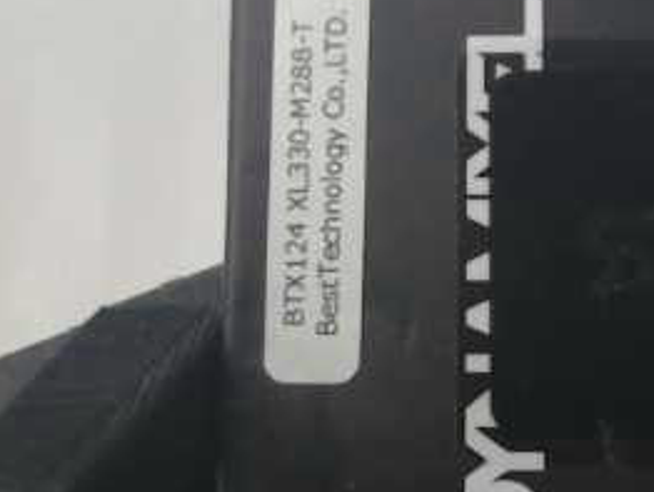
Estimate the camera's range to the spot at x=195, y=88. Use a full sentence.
From where the picture was taken, the spot at x=195, y=88 is about 19.6 cm away.
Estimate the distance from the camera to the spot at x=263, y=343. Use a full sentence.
The range from the camera to the spot at x=263, y=343 is 12.9 cm.
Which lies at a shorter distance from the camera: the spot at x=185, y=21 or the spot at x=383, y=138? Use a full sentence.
Checking the spot at x=185, y=21 against the spot at x=383, y=138, the one with less depth is the spot at x=383, y=138.
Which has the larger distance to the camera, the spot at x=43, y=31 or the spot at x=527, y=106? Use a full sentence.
Comparing the spot at x=43, y=31 with the spot at x=527, y=106, the object at greater depth is the spot at x=43, y=31.
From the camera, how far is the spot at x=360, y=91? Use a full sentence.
The range from the camera to the spot at x=360, y=91 is 13.1 cm.
